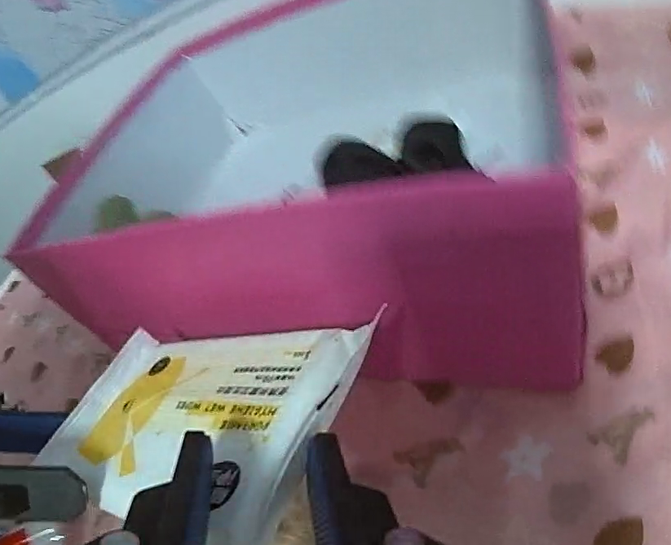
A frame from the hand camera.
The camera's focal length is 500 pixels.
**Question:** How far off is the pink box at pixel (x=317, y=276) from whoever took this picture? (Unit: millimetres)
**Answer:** About 168 millimetres.

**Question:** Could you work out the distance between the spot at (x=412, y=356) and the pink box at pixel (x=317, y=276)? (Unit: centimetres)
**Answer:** About 5.3 centimetres.

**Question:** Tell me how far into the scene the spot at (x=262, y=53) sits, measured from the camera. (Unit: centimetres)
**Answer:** About 36.9 centimetres.

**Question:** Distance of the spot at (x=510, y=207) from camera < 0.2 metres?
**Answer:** Yes.

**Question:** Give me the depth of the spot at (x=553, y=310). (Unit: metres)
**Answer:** About 0.144 metres.

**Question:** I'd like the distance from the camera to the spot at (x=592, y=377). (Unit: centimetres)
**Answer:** About 17.5 centimetres.

